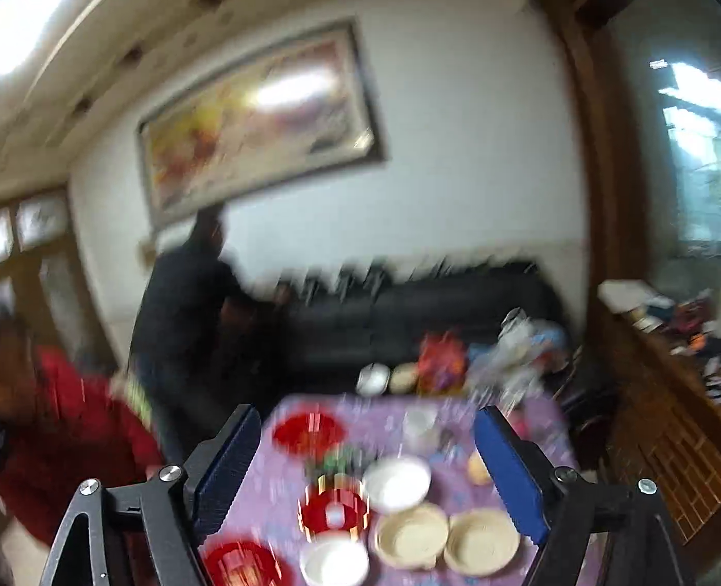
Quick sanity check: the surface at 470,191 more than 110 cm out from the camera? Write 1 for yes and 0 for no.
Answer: 1
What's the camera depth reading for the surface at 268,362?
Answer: about 186 cm
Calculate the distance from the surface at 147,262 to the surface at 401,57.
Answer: about 246 cm
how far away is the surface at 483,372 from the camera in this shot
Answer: about 121 cm
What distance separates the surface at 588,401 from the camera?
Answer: about 100 cm
